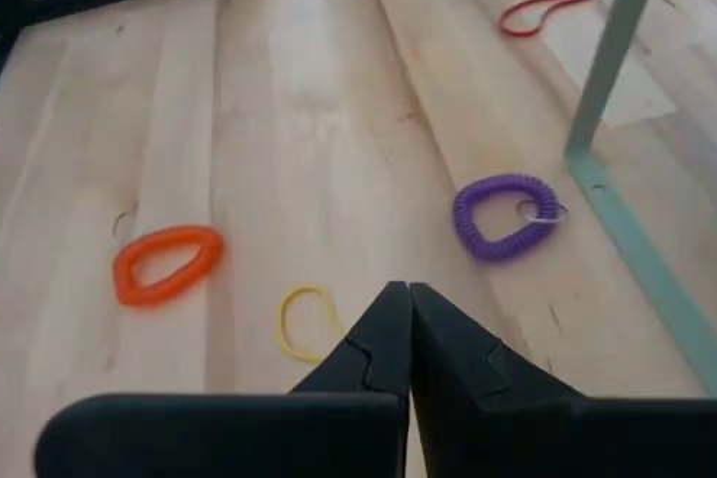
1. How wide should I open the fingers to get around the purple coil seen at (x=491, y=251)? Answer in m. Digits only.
0.053
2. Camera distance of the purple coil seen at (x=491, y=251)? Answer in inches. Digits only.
8.8
